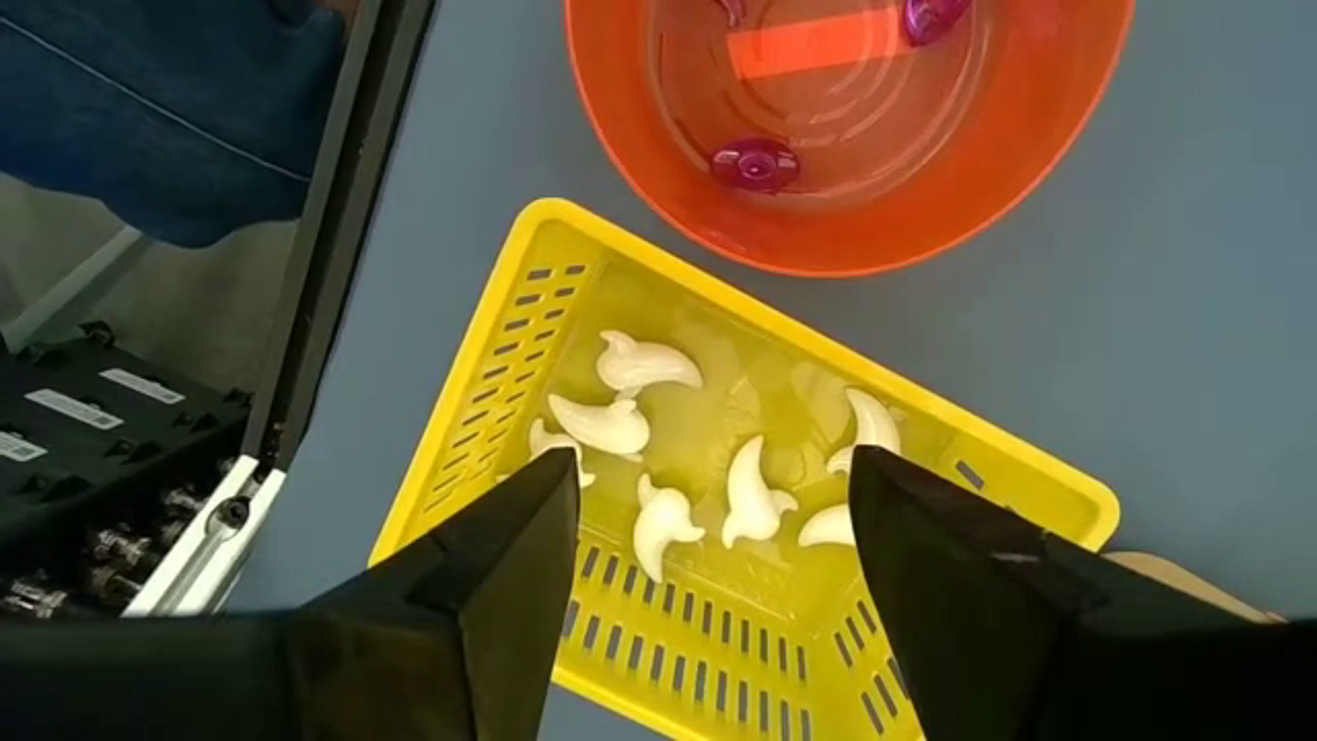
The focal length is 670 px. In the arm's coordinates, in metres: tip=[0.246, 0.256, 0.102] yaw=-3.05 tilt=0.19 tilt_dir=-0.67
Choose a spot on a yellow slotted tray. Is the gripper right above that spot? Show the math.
Yellow slotted tray: pixel (620, 639)
Spot straight below the gripper: (736, 358)
Offset right in the picture ≈ -0.030 m
Offset up in the picture ≈ -0.080 m
Picture right, in the arm's axes = (cos(yaw), sin(yaw)) = (cos(-3.05), sin(-3.05)) = (-0.996, -0.091)
Picture up, in the arm's axes = (-sin(yaw), cos(yaw)) = (0.091, -0.996)
Move = offset right × picture right + offset up × picture up = -0.030 × (-0.996, -0.091) + (-0.080) × (0.091, -0.996) = (0.023, 0.082) m
Target = tip + move = (0.246, 0.256) + (0.023, 0.082) = (0.269, 0.338) m
Distance to move = √(0.023² + 0.082²) = 0.085 m
Lined up (within 0.02 m)? 0.085 ≥ 0.02, so no
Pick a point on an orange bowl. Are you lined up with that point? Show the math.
Orange bowl: pixel (844, 124)
Spot straight below the gripper: (736, 358)
Offset right in the picture ≈ 0.028 m
Offset up in the picture ≈ 0.067 m
Picture right, in the arm's axes = (cos(yaw), sin(yaw)) = (cos(-3.05), sin(-3.05)) = (-0.996, -0.091)
Picture up, in the arm's axes = (-sin(yaw), cos(yaw)) = (0.091, -0.996)
Move = offset right × picture right + offset up × picture up = 0.028 × (-0.996, -0.091) + 0.067 × (0.091, -0.996) = (-0.022, -0.069) m
Target = tip + move = (0.246, 0.256) + (-0.022, -0.069) = (0.224, 0.187) m
Distance to move = √((-0.022)² + (-0.069)²) = 0.072 m
Lined up (within 0.02 m)? 0.072 ≥ 0.02, so no
